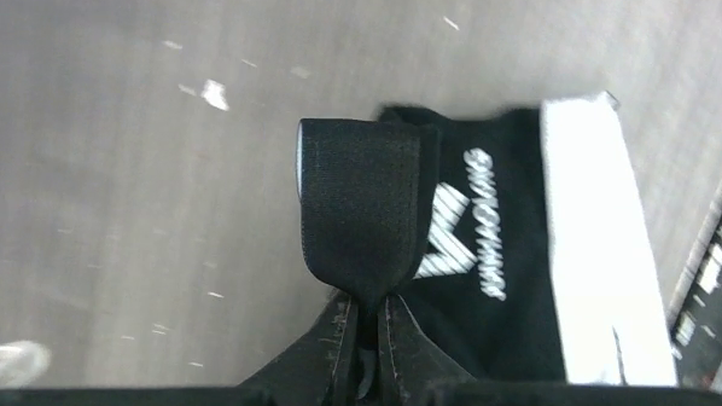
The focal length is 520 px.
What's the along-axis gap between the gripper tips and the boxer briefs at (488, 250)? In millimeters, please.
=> 37mm
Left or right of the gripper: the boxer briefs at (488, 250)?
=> Right
